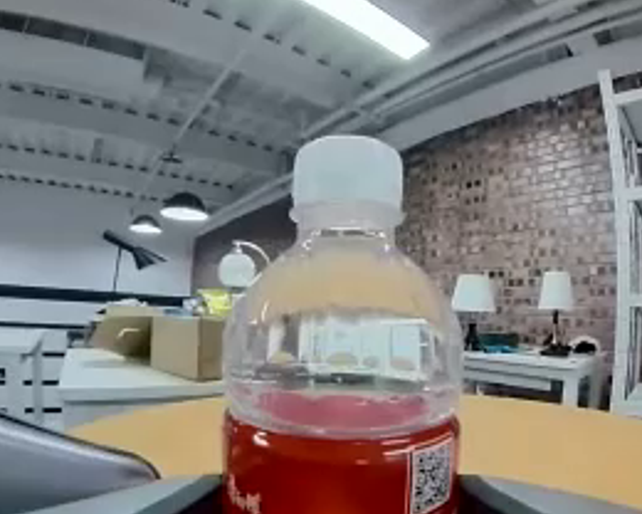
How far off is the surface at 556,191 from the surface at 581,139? approximately 1.2 feet
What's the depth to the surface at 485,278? approximately 5.3 feet
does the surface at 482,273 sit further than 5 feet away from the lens yes
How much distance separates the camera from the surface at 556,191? approximately 6.7 feet
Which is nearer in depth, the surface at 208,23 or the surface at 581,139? the surface at 581,139
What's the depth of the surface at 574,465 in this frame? approximately 1.2 feet
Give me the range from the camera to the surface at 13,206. approximately 14.6 feet
